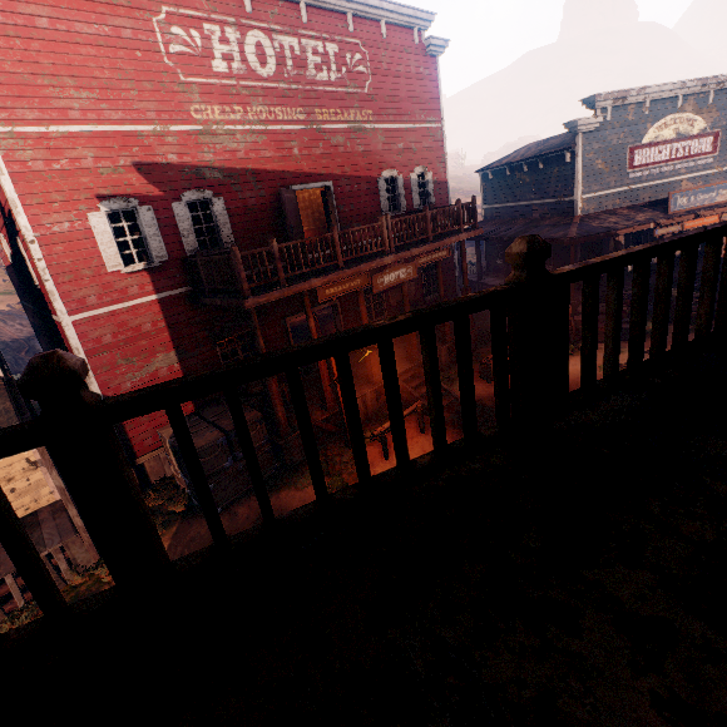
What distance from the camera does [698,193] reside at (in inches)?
677

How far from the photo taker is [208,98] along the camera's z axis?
34.8 feet

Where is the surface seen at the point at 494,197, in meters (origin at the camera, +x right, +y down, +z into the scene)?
(7.74, -9.86, 23.88)

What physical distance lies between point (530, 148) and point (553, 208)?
4.40m

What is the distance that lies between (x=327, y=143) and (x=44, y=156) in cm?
821

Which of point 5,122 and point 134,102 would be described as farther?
point 134,102

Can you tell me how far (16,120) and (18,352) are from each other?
2201 centimetres

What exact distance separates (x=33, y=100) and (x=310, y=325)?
25.0 feet

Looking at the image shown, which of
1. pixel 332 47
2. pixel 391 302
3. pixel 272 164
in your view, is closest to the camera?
pixel 272 164

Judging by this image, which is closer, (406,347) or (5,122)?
(5,122)

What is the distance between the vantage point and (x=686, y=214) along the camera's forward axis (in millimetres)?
17350

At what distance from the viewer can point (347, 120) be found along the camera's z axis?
1397 cm

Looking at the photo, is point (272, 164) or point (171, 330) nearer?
point (171, 330)

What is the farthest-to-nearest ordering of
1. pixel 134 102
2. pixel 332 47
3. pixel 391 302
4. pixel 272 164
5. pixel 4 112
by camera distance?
pixel 391 302
pixel 332 47
pixel 272 164
pixel 134 102
pixel 4 112

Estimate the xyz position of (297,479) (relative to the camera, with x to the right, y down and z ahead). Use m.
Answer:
(-1.69, 2.96, 10.25)

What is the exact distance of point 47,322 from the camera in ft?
39.3

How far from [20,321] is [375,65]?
2696cm

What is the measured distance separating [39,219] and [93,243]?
1073mm

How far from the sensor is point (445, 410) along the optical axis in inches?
496

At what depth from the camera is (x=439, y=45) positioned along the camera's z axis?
16253mm

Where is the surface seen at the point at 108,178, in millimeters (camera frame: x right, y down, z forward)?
(-6098, -4416, 9303)

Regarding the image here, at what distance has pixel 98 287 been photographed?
9520mm

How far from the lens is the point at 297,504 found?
9551 mm
